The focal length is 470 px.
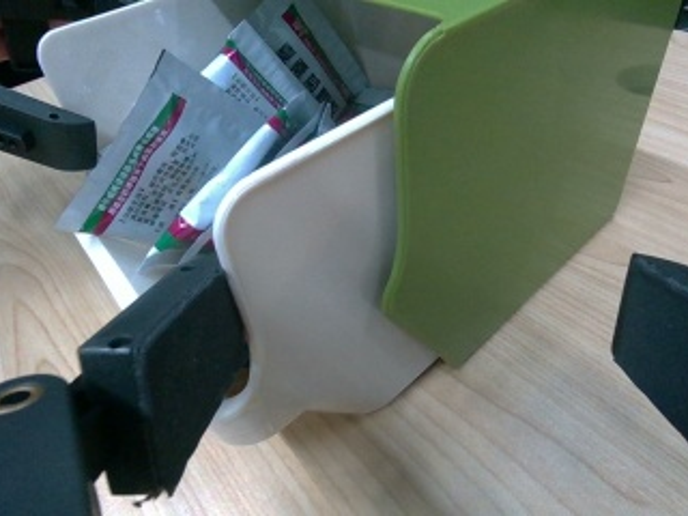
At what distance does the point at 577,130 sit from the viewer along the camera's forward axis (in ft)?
0.477

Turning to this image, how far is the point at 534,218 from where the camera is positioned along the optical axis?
155mm

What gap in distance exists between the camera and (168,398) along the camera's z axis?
69mm

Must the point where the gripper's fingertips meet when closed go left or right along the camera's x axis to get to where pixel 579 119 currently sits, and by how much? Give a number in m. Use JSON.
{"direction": "right", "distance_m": 0.057}

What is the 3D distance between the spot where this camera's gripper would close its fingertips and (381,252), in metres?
0.012

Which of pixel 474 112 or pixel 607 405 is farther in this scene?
pixel 607 405

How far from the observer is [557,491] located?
0.142 m

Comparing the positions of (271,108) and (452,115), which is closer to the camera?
(452,115)

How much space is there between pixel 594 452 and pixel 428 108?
0.127m

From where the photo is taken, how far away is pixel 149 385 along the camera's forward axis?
0.065 meters

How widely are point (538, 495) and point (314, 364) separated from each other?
3.47 inches

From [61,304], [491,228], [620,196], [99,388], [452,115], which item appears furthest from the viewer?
[61,304]

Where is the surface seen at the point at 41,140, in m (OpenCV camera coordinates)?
(-0.108, -0.042, 0.176)

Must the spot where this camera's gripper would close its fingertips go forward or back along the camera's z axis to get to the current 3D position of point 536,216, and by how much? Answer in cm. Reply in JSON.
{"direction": "forward", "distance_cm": 4.4}

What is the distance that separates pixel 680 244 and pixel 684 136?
9.3 centimetres

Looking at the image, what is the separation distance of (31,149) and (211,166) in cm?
6.5

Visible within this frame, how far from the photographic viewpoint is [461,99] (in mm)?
101

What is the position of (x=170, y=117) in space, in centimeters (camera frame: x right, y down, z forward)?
(-5.7, -4.7, 16.1)

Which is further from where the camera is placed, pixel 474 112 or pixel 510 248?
pixel 510 248

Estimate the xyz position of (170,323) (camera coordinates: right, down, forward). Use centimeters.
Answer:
(-2.5, 0.9, 6.9)

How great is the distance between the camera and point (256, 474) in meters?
0.165

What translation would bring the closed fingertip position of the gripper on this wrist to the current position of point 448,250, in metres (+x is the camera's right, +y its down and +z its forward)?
(0.011, -0.009, 0.016)

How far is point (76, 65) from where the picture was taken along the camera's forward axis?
16.9 cm

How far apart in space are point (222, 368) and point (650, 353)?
78mm

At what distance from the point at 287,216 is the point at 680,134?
27.3cm

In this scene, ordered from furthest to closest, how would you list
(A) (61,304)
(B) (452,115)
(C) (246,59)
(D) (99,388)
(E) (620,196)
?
(A) (61,304)
(E) (620,196)
(C) (246,59)
(B) (452,115)
(D) (99,388)

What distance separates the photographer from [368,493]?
0.504ft
